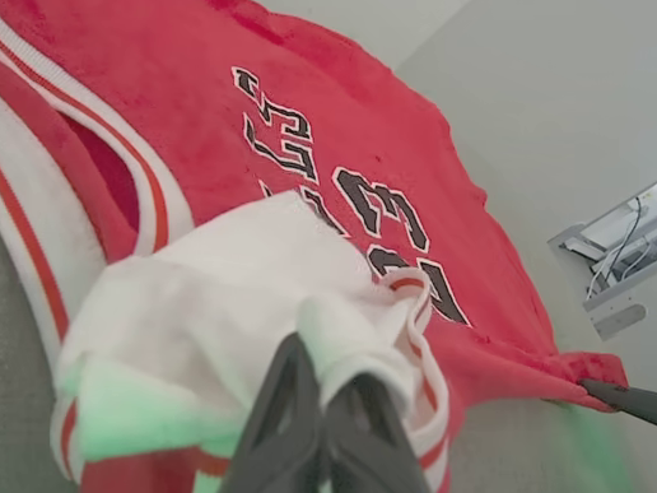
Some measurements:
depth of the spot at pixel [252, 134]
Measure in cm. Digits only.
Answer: 29.4
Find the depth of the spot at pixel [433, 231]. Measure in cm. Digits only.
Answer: 39.5
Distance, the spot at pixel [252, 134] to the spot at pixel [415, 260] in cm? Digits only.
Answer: 12.0
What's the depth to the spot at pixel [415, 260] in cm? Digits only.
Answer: 35.3
